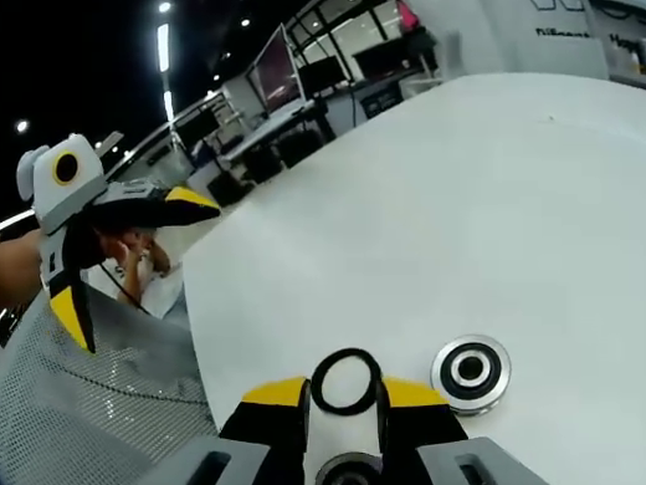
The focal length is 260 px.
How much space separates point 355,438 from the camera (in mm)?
119

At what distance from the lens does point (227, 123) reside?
359.5cm

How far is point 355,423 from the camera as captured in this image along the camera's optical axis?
0.13 m

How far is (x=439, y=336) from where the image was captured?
145 mm

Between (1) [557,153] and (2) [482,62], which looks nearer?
(1) [557,153]

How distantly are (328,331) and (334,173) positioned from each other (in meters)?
0.31

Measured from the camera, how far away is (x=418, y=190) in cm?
28.3

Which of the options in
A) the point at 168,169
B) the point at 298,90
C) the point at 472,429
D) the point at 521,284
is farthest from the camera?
the point at 168,169

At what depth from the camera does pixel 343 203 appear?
33.9cm

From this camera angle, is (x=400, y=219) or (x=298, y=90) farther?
(x=298, y=90)

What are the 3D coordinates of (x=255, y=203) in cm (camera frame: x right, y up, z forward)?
(-13.7, 7.9, 51.4)

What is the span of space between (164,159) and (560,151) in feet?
16.67

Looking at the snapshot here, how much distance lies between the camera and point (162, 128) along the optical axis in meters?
3.78

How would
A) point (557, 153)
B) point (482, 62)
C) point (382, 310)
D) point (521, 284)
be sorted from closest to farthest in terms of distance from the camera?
point (521, 284) < point (382, 310) < point (557, 153) < point (482, 62)

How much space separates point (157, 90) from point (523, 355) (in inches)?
179.56

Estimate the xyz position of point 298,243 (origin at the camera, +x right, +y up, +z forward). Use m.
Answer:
(-0.029, -0.001, 0.312)

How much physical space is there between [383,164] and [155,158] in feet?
16.12

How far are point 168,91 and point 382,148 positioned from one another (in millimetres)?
4374

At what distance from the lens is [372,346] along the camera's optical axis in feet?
0.54

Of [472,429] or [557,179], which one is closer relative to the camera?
[472,429]

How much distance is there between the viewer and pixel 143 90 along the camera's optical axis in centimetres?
266.7

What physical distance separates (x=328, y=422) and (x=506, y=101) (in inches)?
24.77

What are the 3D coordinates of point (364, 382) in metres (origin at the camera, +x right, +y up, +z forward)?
(0.025, -0.087, 0.145)
